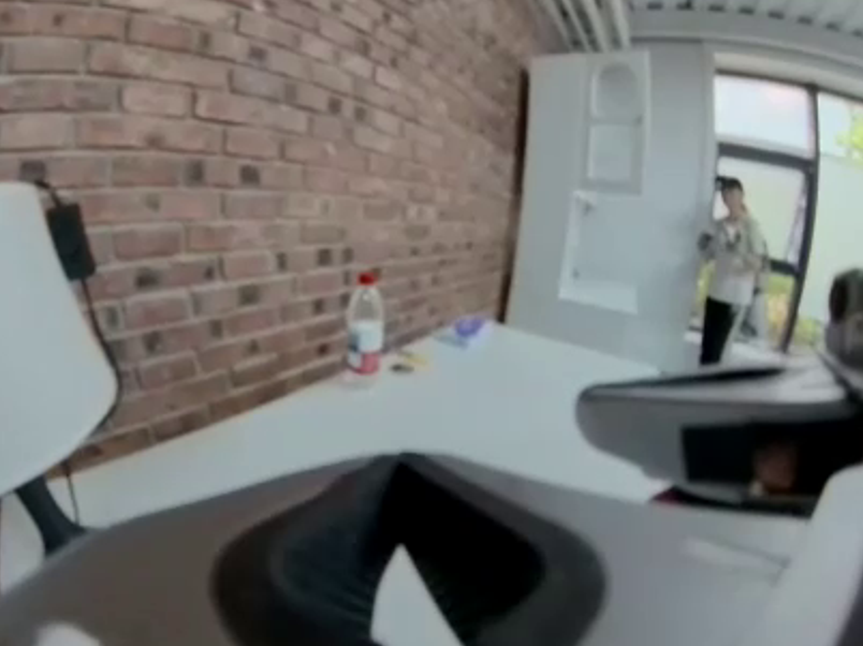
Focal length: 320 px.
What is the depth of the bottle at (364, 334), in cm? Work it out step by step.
True span ≈ 19.5 cm
Edges: (364, 273), (364, 378)
Span in pixels = 378 − 273 = 105 px
Distance = focal length × true span / span in pixels = 320 × 19.5 / 105 = 59.4 cm
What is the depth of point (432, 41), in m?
0.845
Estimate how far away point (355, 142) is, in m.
0.726
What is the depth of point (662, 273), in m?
1.893
